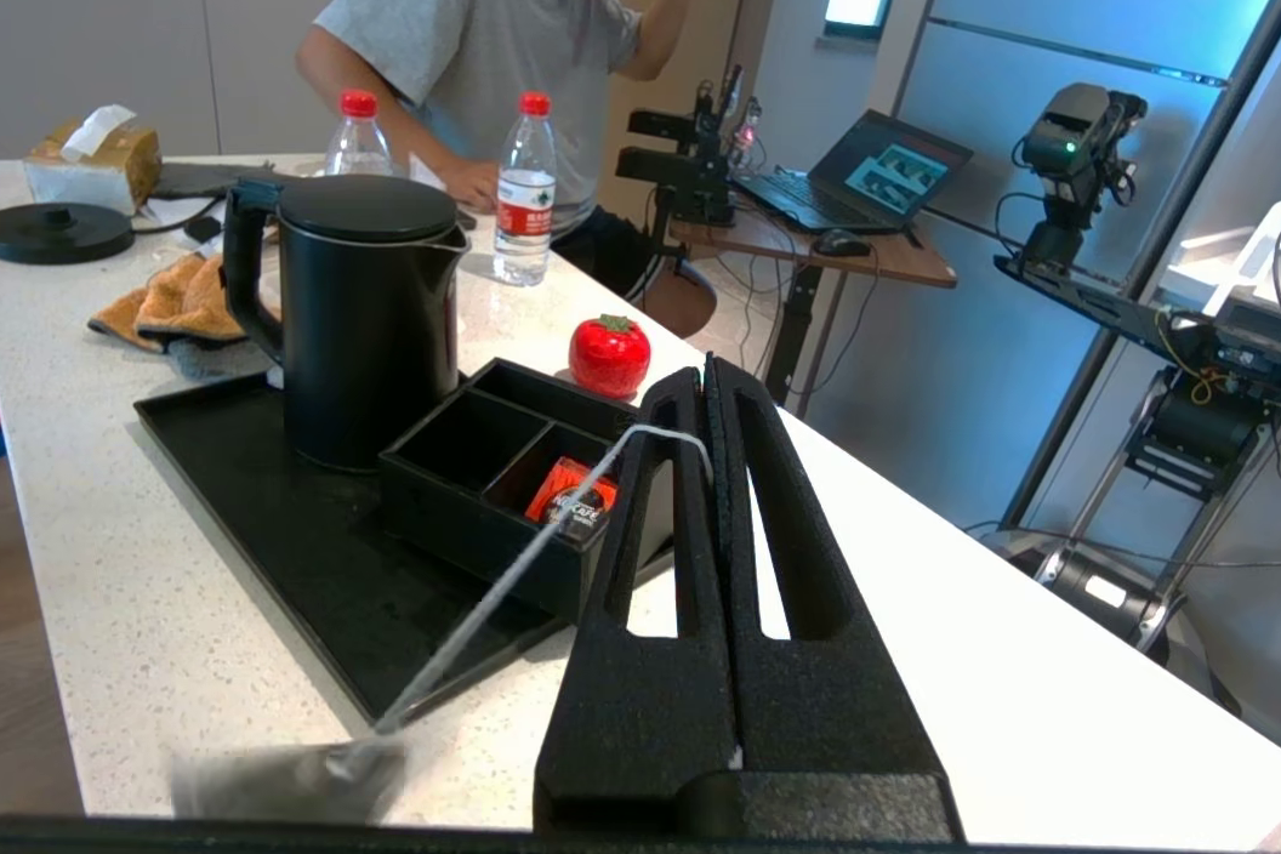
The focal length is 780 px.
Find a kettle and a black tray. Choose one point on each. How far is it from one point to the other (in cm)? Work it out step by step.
Kettle: at (359, 340), depth ~ 53.0 cm
Black tray: at (375, 597), depth ~ 48.4 cm
Difference in the image plane ~ 16.7 cm
Depth difference = 53.0 - 48.4 = 4.6 cm
Distance = sqrt(difference in the image plane**2 + depth difference**2) = sqrt(16.7**2 + 4.6**2) = 17.3 cm
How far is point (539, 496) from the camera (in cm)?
50.8
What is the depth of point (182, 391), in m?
0.65
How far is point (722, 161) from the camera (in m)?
1.33
